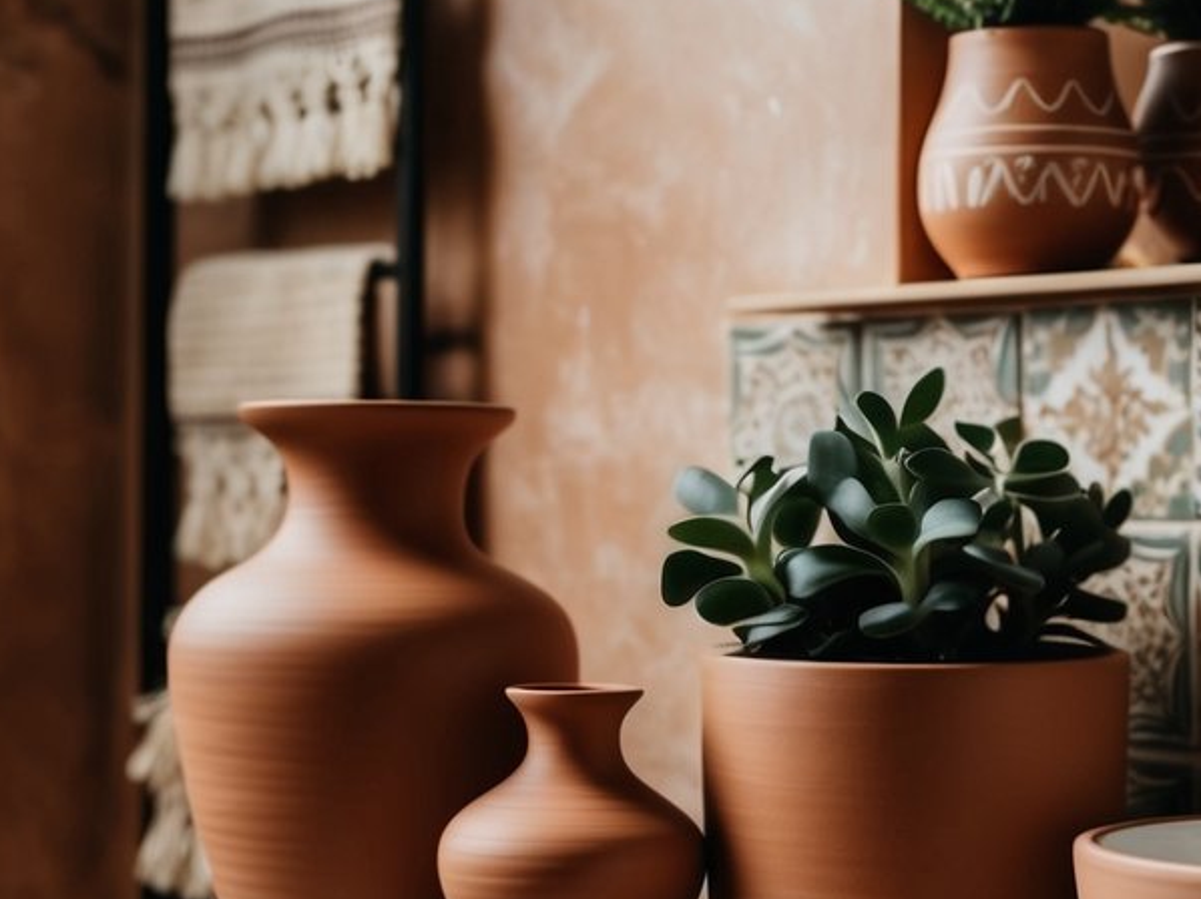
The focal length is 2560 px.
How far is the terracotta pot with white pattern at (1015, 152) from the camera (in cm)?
150.6
